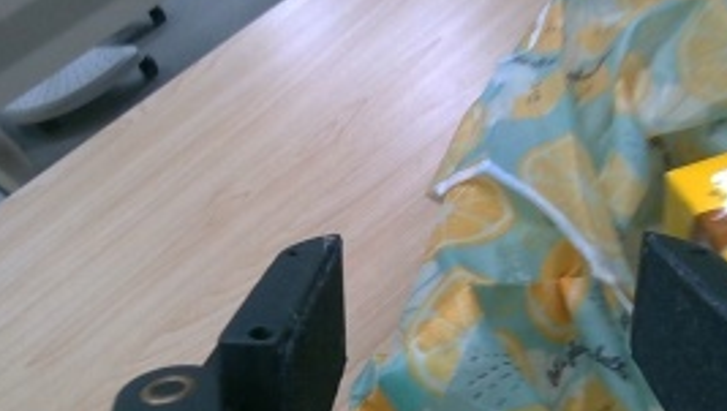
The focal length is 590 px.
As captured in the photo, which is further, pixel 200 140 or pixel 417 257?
pixel 200 140

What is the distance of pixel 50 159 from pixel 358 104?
1.607 m

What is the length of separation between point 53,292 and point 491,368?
32.3cm

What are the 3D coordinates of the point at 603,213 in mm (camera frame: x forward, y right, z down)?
(191, 80, 3)

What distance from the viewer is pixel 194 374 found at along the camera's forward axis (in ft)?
0.229

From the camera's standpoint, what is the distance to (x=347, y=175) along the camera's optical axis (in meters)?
0.357

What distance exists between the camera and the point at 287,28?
50.9cm

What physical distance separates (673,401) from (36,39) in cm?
148.2

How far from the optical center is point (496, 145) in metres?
0.222

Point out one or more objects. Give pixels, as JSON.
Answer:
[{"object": "lemon-print cloth bag", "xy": [535, 368]}]

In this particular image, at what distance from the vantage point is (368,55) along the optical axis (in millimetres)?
435

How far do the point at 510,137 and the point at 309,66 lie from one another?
0.263 meters

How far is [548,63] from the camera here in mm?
245

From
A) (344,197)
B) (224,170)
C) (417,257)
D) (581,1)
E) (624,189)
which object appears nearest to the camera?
(624,189)

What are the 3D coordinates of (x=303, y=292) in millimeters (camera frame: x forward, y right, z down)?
(82, -8, 12)

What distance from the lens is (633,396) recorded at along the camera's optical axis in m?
0.166

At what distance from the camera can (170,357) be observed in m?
0.313

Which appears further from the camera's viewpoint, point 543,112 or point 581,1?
point 581,1
